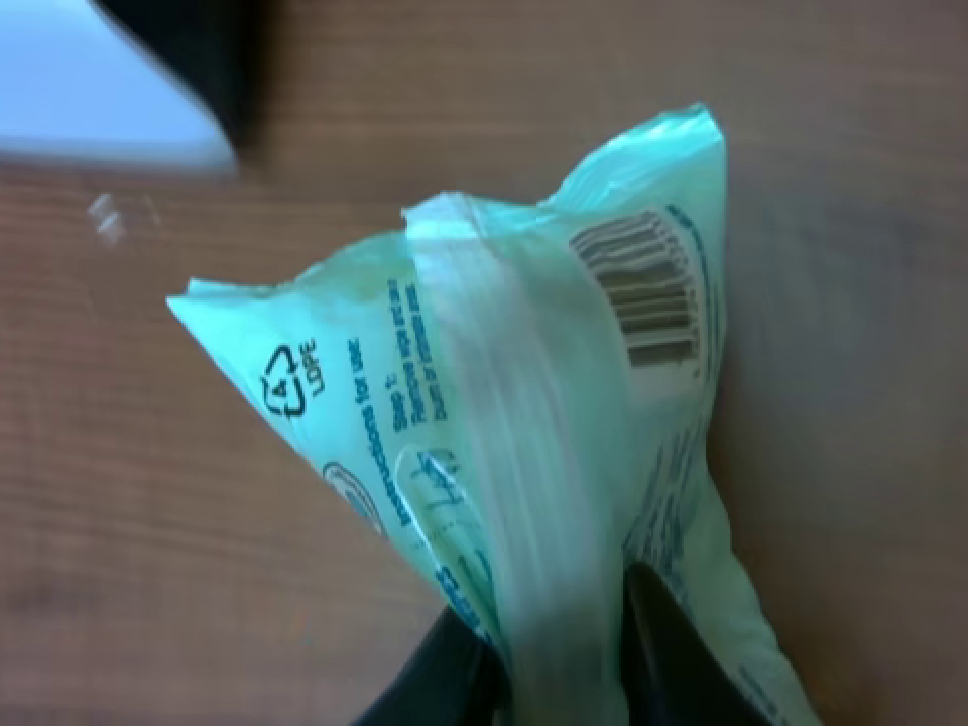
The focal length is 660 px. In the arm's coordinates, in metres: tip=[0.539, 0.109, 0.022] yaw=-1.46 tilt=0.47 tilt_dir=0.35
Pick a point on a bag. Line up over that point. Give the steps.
Bag: at (468, 432)
Where the gripper would land: (561, 600)
Gap right in the picture ≈ -0.009 m
Gap up in the picture ≈ 0.025 m
Picture right, in the arm's axes = (cos(yaw), sin(yaw)) = (cos(-1.46), sin(-1.46)) = (0.111, -0.994)
Picture up, in the arm's axes = (-sin(yaw), cos(yaw)) = (0.994, 0.111)
Move = gap right · picture right + gap up · picture up = -0.009 · (0.111, -0.994) + 0.025 · (0.994, 0.111) = (0.024, 0.012) m
New position = tip + move = (0.539, 0.109) + (0.024, 0.012) = (0.563, 0.121) m
Length of the move = √(0.024² + 0.012²) = 0.027 m
Lined up to begin with (within 0.02 m)? 0.027 ≥ 0.02, so no
